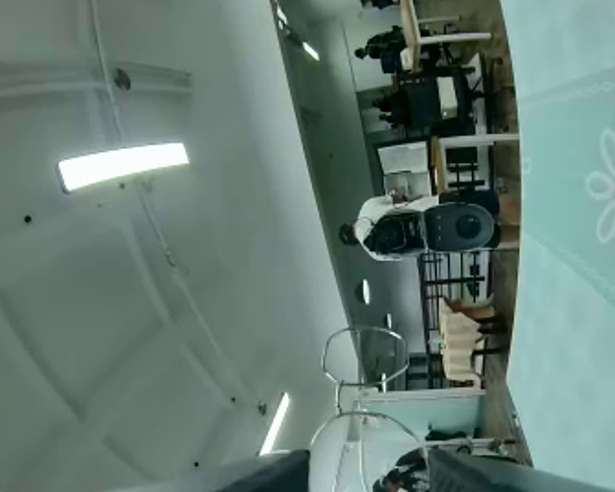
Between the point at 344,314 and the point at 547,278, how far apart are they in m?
3.649

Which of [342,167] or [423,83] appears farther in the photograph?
[342,167]

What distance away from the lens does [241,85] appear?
326.8 centimetres

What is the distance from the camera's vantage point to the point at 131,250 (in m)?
2.743

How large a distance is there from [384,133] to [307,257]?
12.284 ft

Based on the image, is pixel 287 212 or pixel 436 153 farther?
pixel 287 212

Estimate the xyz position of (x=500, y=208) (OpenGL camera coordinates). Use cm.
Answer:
(122.4, 30.8, -157.8)

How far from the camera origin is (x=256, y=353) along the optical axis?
4180mm

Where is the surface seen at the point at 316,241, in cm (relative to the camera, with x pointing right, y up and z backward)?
(11.5, 6.2, -366.1)

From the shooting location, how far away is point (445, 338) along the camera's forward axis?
7.963ft

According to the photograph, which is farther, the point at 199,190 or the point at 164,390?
the point at 199,190

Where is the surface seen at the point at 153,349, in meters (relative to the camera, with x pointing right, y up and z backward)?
(-1.660, -0.992, -2.699)

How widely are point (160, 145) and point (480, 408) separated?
5256mm

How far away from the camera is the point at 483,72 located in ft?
7.295

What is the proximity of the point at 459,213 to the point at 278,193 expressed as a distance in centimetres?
245.0

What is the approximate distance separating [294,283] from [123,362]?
7.588 feet

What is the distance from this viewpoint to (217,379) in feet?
10.992

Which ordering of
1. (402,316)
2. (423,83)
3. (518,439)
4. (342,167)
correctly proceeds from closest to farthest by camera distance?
(518,439) < (423,83) < (402,316) < (342,167)

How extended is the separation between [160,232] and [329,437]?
11.888 feet

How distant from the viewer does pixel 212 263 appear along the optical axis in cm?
379.1

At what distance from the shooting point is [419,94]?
2638 mm

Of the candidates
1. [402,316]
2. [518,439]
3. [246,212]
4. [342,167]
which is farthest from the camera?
[342,167]

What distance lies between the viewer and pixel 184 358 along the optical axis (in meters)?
3.019
